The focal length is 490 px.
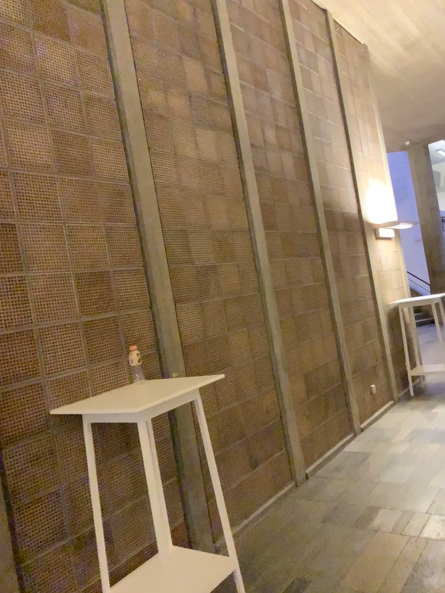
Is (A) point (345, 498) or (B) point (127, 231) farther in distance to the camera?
(A) point (345, 498)

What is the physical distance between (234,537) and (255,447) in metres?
0.64

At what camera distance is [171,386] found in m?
2.45

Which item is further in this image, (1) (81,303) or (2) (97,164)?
(2) (97,164)

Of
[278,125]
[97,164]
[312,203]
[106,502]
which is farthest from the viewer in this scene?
[312,203]

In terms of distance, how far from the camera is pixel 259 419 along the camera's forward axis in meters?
3.69

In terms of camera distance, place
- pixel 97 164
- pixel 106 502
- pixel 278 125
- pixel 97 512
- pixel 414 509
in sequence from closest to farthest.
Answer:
1. pixel 97 512
2. pixel 106 502
3. pixel 97 164
4. pixel 414 509
5. pixel 278 125

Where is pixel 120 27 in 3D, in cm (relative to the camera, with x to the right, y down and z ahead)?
(-62, -162, 306)

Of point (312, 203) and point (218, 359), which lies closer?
point (218, 359)

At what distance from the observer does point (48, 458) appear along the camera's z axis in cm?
229

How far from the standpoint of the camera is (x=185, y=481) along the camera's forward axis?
9.56 feet

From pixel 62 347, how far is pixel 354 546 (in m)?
2.02

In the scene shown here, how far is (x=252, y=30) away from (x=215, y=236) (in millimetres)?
2168

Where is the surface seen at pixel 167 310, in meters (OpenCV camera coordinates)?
(-0.34, 0.13, 3.06)

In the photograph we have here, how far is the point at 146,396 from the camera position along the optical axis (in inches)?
92.4

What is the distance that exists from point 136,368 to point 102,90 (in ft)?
5.35

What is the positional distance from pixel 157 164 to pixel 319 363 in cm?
244

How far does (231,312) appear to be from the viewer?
3619 mm

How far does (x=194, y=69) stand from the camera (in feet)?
12.1

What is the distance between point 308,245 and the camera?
4758 mm

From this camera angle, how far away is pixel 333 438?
15.1 feet

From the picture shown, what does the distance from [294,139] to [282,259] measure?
1349 millimetres

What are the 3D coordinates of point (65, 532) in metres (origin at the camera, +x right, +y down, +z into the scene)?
(-0.73, 1.13, 2.31)
